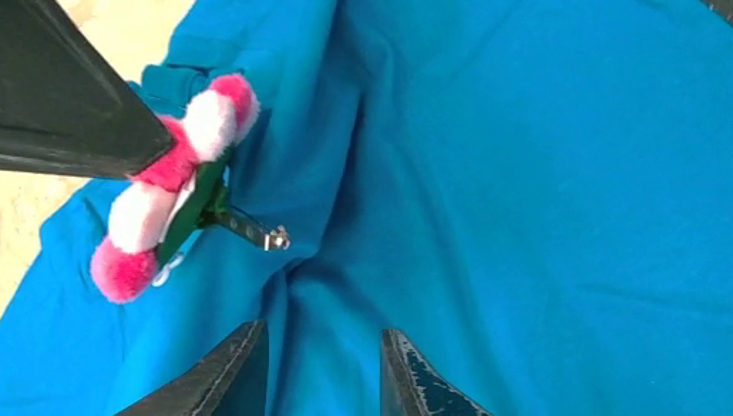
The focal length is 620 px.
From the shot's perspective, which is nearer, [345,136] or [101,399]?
[345,136]

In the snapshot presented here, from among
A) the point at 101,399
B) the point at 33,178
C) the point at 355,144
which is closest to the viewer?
the point at 355,144

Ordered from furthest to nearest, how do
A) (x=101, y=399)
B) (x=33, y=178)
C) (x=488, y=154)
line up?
(x=33, y=178)
(x=101, y=399)
(x=488, y=154)

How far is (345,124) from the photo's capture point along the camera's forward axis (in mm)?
246

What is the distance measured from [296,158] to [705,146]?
13.5 centimetres

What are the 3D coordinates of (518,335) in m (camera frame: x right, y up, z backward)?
(0.053, -0.045, -0.215)

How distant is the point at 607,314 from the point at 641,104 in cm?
7.2

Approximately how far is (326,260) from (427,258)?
45 millimetres

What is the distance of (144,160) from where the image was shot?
13.3cm

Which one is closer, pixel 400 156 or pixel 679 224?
pixel 679 224

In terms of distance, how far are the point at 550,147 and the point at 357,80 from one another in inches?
3.35

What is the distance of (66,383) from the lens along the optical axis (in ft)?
1.05

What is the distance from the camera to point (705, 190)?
197 mm

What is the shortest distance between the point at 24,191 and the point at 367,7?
0.24 m

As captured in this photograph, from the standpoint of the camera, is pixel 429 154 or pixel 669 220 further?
pixel 429 154

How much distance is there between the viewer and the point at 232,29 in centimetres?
30.8

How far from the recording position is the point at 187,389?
0.10 m

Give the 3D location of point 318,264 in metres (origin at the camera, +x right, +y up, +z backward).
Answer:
(-0.021, -0.024, -0.260)

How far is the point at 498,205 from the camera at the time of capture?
0.749 feet

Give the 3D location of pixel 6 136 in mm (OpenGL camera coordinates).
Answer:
(-72, 14, -121)

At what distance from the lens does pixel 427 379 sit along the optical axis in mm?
107

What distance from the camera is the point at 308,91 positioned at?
8.81 inches

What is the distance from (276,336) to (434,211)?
84 millimetres
